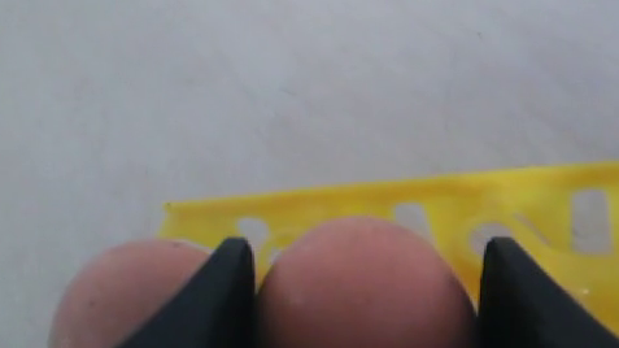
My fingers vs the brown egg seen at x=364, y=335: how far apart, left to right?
0.1 centimeters left
